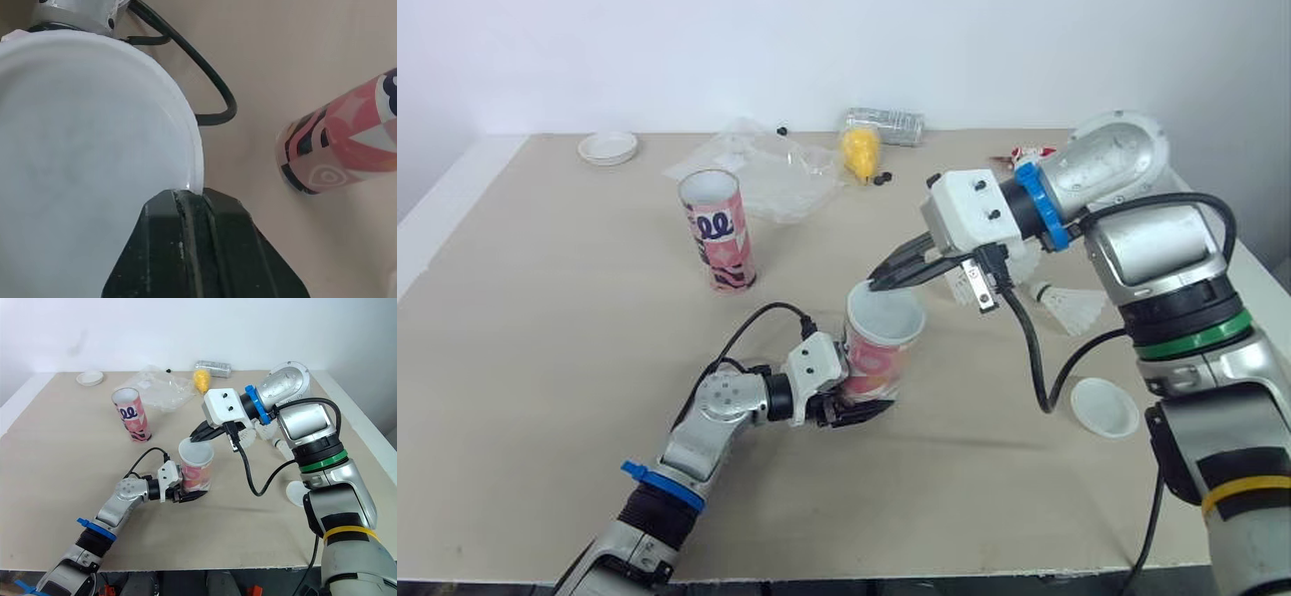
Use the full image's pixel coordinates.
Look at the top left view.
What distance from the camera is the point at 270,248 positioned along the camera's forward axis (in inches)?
2.70

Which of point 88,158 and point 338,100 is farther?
point 338,100

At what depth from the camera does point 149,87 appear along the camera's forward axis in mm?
105

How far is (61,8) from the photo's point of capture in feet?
0.655

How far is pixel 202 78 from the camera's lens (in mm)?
309

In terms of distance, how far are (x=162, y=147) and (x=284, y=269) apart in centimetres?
5.2

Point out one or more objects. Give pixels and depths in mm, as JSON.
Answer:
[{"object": "white lid", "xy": [54, 195], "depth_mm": 104}]

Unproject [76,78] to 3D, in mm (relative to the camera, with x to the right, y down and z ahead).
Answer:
(-32, -19, 101)

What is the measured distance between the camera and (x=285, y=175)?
0.330m

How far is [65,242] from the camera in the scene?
0.333 feet

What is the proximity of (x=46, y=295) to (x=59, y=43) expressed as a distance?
63mm

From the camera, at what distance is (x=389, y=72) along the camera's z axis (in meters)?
0.258

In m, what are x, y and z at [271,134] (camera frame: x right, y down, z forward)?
(0.060, -0.013, 0.341)

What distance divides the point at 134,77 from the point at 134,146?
0.061ft

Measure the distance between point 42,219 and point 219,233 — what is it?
2.24 inches

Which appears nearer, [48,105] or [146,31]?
[48,105]

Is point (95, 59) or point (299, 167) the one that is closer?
point (95, 59)

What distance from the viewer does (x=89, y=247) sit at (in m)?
0.103
